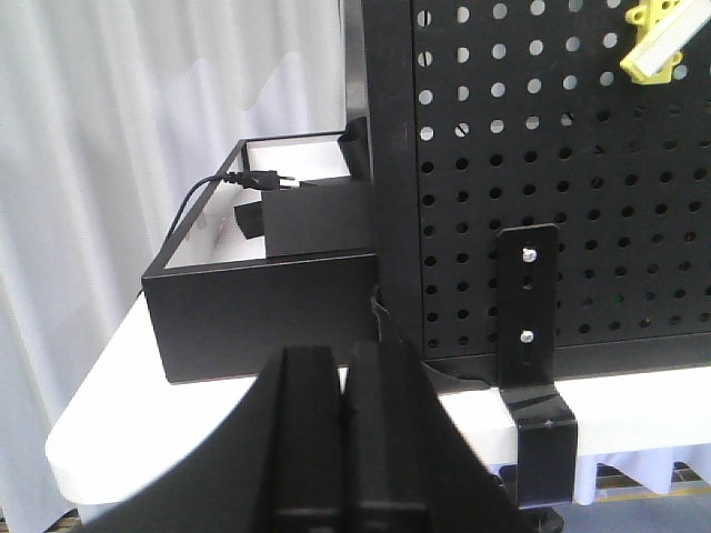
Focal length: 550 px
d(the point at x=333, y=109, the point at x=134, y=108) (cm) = 34.1
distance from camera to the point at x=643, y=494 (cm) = 114.9
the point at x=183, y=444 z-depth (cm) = 28.9
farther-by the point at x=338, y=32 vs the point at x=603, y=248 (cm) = 63.8
